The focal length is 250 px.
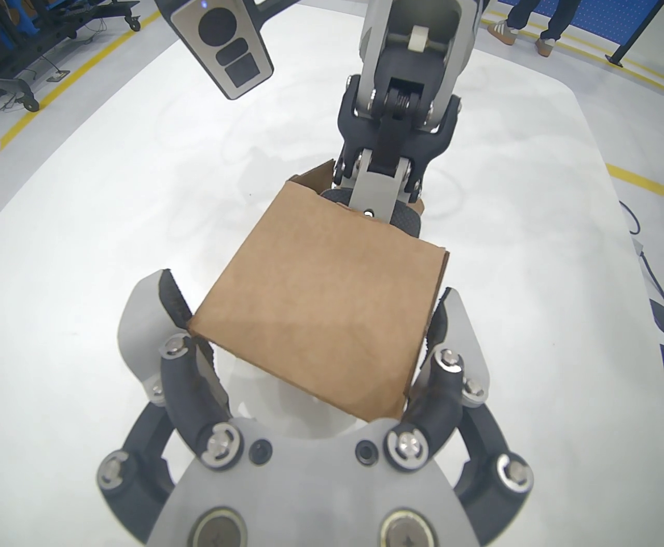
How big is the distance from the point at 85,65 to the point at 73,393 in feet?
7.641

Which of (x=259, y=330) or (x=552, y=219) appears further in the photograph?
(x=552, y=219)

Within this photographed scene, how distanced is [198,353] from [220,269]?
112mm

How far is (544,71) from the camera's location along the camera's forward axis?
1563mm

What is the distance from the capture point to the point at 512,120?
0.992ft

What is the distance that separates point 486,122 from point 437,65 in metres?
0.277

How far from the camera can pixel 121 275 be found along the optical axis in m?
0.176

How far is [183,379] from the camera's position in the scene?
70 mm

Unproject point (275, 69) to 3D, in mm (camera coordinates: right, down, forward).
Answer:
(-52, -263, 301)

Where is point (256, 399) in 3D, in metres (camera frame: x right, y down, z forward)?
(-0.038, 0.075, 0.150)

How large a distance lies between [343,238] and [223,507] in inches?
3.61

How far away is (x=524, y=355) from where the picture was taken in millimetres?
176

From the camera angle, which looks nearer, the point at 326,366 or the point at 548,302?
the point at 326,366

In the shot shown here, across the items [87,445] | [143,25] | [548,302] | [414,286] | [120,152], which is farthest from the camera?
[143,25]

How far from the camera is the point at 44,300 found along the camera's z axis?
163 mm

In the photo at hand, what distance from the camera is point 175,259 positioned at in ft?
0.606

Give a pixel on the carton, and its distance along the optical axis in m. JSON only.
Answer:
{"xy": [322, 310], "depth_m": 0.092}

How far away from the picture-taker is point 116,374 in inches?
5.85
